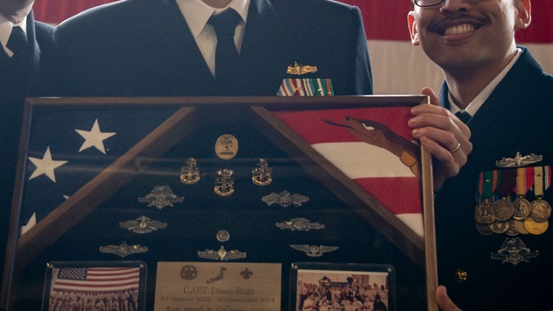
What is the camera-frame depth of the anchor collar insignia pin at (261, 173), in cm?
156.3
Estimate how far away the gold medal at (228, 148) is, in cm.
159.2
